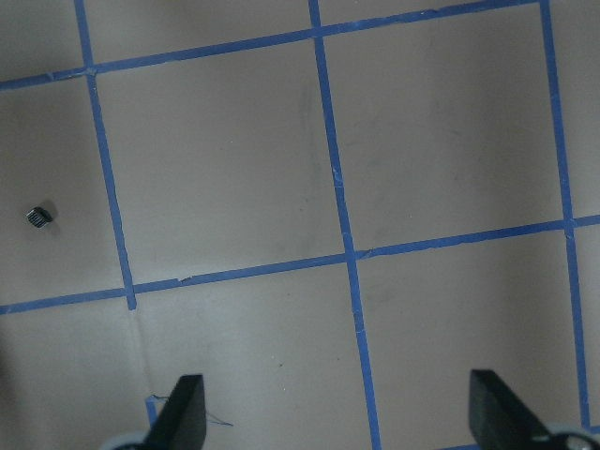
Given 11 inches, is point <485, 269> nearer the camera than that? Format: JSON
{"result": false}
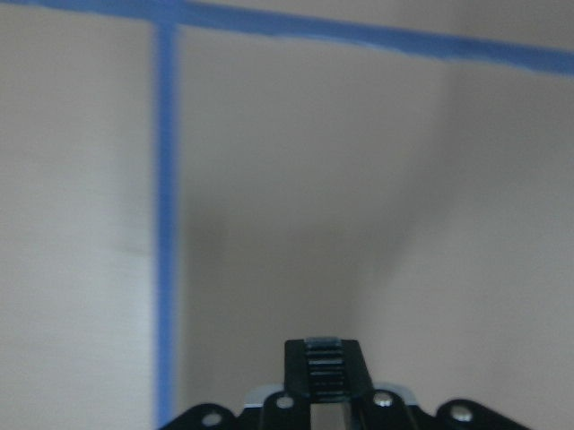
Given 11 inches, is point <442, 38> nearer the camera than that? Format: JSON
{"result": true}
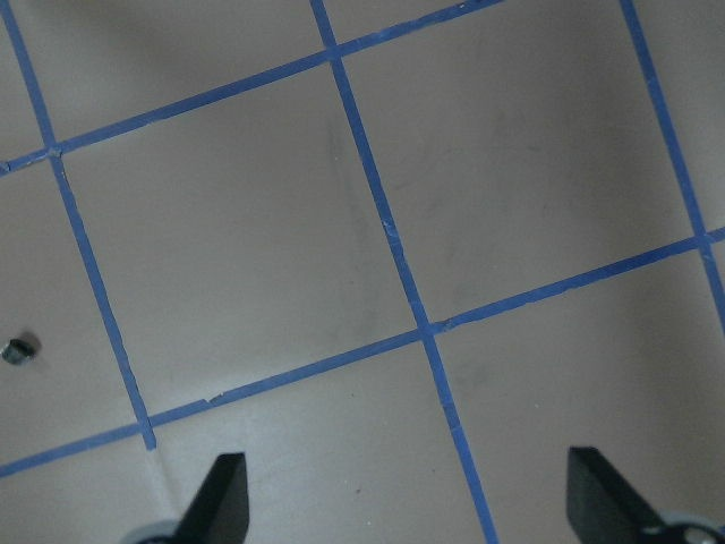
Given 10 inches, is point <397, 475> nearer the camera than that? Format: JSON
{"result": false}
